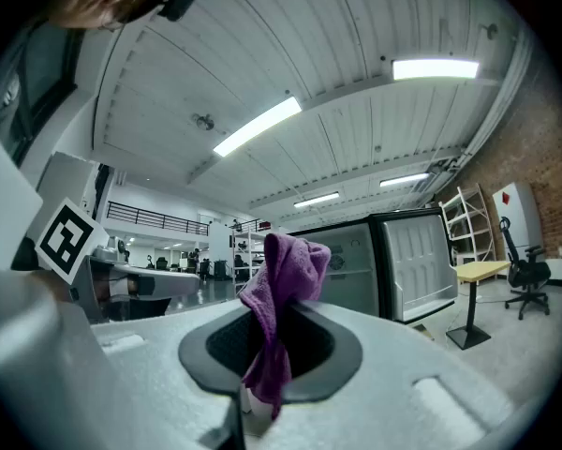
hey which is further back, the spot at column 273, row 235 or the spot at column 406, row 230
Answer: the spot at column 406, row 230
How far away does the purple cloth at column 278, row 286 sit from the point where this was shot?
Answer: 0.088 m
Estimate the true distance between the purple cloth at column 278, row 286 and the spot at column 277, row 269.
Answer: 0.011 m
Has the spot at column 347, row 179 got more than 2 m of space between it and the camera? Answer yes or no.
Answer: yes
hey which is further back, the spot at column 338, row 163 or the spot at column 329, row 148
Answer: the spot at column 338, row 163
